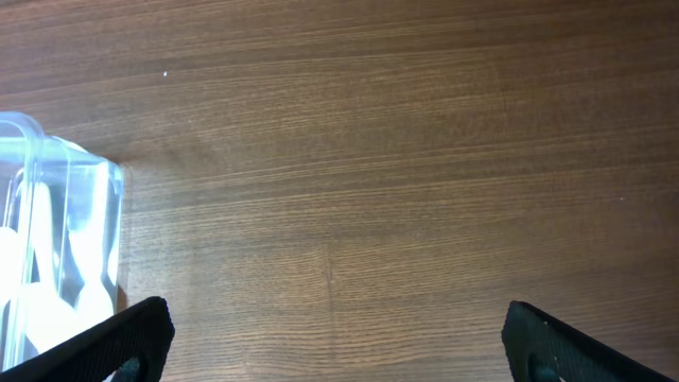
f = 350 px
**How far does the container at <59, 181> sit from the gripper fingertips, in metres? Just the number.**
0.334

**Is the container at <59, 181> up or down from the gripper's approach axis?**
down

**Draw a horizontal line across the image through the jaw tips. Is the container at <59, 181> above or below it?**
above

